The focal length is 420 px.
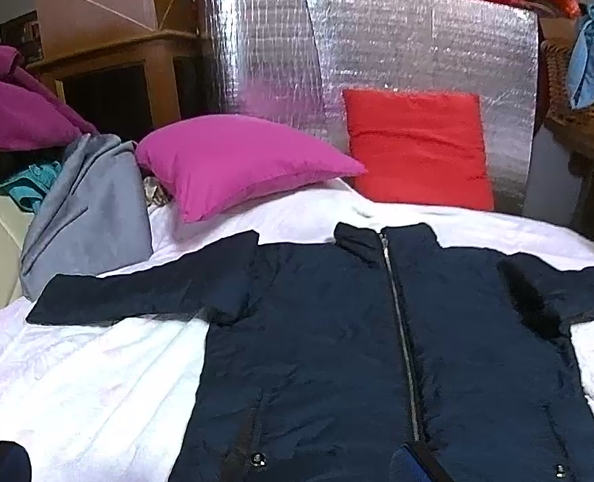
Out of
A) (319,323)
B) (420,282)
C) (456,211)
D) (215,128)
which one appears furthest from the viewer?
(456,211)

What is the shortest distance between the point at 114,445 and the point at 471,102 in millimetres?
1236

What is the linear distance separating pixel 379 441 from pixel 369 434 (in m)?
0.01

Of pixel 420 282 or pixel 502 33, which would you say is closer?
pixel 420 282

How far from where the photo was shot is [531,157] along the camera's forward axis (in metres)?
1.19

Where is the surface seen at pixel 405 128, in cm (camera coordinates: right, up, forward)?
(31.0, 31.8, 113.2)

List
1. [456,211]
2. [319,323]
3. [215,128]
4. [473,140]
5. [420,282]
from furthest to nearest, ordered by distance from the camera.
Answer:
[473,140]
[456,211]
[215,128]
[420,282]
[319,323]

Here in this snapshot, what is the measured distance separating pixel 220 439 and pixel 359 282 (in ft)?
1.10

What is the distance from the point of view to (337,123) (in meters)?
1.26

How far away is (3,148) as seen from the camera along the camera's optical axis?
0.61 metres

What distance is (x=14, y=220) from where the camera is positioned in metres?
0.68

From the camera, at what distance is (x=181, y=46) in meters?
1.09

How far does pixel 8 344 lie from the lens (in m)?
0.51

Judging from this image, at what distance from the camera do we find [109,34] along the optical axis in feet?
3.21

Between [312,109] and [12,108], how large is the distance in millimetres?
846

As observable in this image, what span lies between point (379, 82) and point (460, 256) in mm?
720

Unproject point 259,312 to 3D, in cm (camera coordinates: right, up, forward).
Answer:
(-4.8, -9.3, 54.1)

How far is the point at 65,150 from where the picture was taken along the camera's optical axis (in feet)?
2.61

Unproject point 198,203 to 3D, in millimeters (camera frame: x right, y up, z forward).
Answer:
(-169, 68, 727)

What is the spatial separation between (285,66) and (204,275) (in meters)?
0.87

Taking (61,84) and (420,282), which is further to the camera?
(61,84)

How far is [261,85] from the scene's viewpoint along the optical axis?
123.3 centimetres

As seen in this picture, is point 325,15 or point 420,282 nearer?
point 420,282
